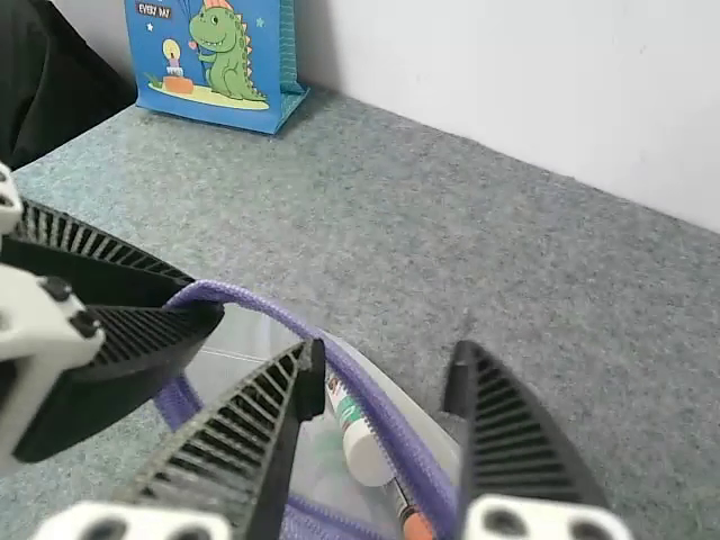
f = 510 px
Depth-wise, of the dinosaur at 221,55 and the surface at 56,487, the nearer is the surface at 56,487.
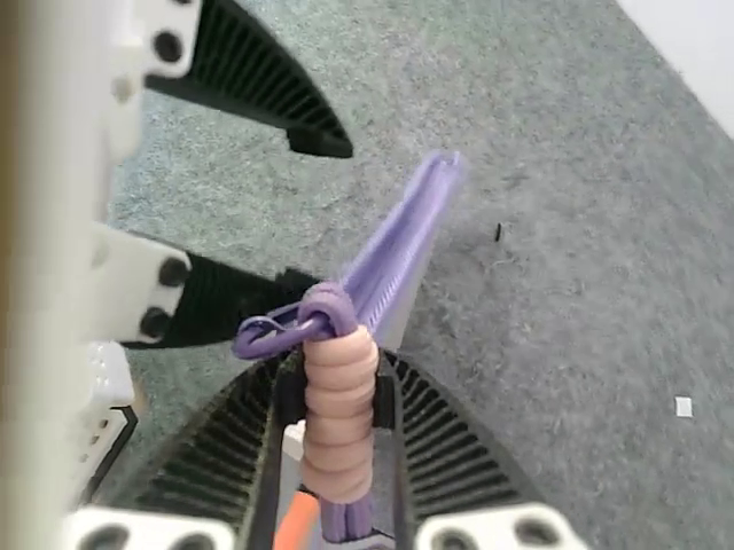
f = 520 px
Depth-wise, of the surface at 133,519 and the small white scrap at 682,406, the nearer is the surface at 133,519.
